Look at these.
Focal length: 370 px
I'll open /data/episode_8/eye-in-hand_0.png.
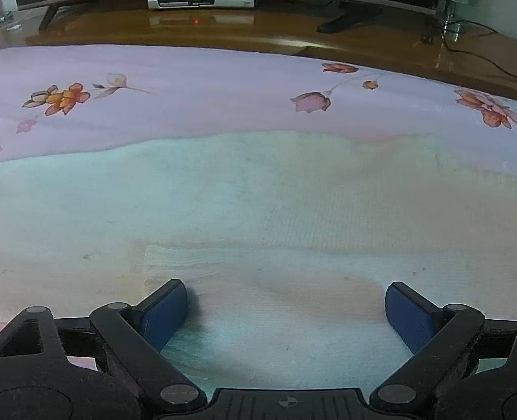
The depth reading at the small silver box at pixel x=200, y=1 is 792 mm.
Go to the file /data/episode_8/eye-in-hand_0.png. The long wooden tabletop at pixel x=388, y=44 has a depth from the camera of 640 mm.
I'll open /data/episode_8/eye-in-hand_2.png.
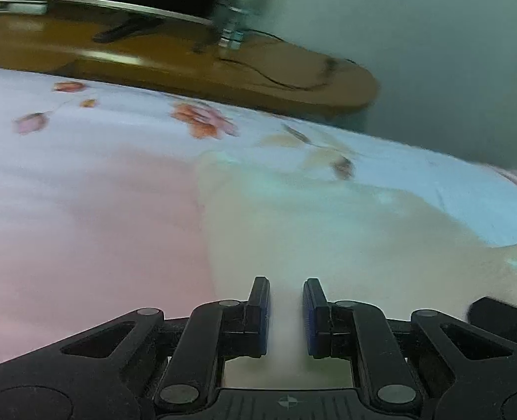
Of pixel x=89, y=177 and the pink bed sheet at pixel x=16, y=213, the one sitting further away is pixel x=89, y=177.
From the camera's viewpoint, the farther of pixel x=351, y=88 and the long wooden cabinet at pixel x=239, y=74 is pixel x=351, y=88.
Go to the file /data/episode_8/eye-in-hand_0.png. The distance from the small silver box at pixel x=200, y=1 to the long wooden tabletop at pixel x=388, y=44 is 462 mm.
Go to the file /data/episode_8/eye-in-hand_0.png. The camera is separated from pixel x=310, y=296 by 161 mm.
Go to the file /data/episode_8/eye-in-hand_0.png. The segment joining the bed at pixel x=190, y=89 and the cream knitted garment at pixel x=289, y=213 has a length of 172 mm.
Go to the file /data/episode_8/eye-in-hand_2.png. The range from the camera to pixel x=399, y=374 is 65 mm.
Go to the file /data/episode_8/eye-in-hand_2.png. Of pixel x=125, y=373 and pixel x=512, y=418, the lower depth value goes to pixel x=512, y=418.
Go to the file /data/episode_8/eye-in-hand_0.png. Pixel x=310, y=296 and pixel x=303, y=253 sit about 25 mm from each other.
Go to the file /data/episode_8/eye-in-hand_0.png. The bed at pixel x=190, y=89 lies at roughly 309 mm from the camera.
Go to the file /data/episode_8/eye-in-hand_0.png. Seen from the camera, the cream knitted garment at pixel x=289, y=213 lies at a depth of 199 mm.
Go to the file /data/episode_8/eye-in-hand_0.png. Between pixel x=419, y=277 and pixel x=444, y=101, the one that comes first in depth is pixel x=419, y=277.
